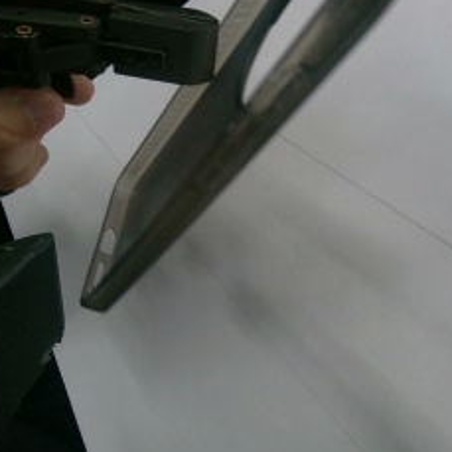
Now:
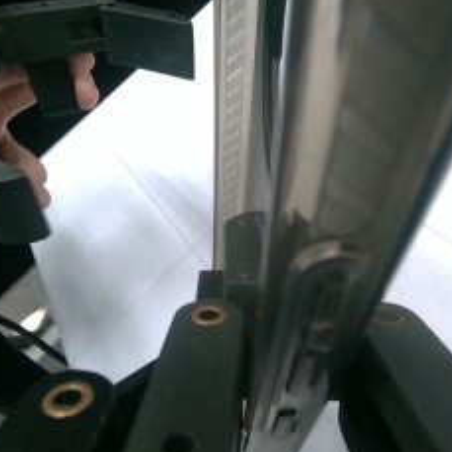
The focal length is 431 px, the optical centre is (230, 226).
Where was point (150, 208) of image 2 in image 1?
hidden
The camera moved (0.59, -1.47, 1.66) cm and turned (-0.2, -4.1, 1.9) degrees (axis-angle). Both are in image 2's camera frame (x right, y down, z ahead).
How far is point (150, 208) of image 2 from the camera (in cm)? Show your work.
In image 1: hidden, so can't triangulate
Estimated depth ≈ 31.2 cm
